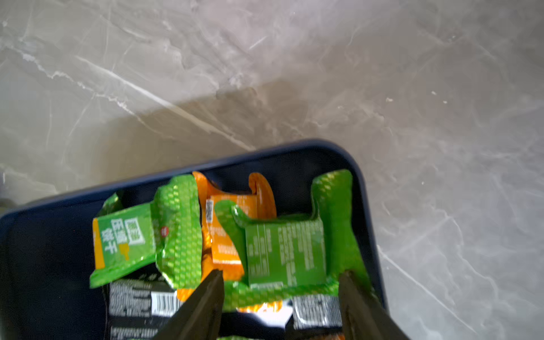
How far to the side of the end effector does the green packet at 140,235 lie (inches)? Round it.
3 inches to the left
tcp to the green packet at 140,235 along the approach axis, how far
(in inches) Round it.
1 inch
